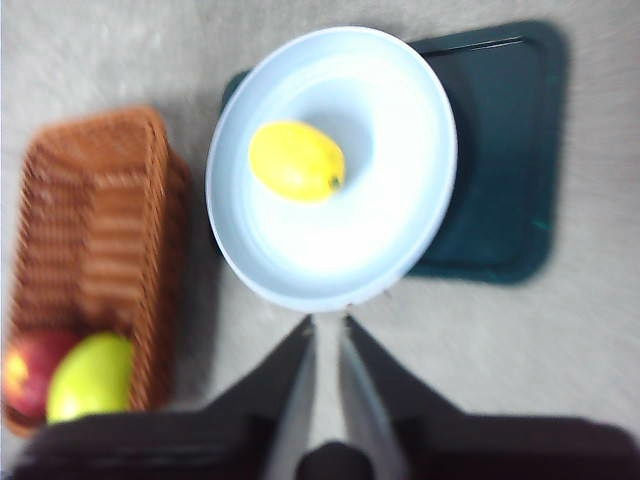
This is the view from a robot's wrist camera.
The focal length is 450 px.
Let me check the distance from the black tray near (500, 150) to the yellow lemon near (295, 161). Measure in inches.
5.0
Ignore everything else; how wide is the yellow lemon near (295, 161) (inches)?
2.6
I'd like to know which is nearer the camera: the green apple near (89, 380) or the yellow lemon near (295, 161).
yellow lemon
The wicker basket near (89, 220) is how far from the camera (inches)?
18.1
